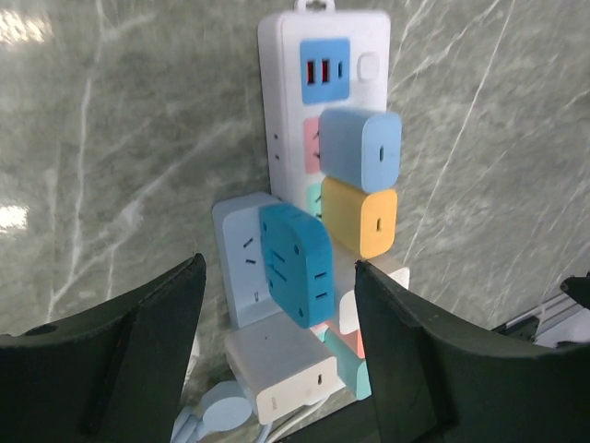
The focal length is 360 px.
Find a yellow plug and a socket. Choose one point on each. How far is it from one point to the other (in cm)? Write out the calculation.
Yellow plug: at (359, 219), depth: about 20.7 cm
Socket: at (236, 221), depth: about 21.8 cm
Gap in the image plane: about 7.2 cm
Depth gap = 21.8 - 20.7 = 1.1 cm
Distance = sqrt(gap in the image plane^2 + depth gap^2) = sqrt(7.2^2 + 1.1^2) = 7.3 cm
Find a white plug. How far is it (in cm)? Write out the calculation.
Position in the image: (283, 368)
Edges: (263, 320), (302, 404)
Size in the image = sqrt((302 - 263)^2 + (404 - 320)^2) = 93 px
Real size: about 5.9 cm
Distance from the camera = focal length * real size / size in the image = 360 * 5.9 / 93 = 22.8 cm
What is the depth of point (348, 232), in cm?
22.1
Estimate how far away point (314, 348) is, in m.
0.226
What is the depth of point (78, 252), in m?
0.205
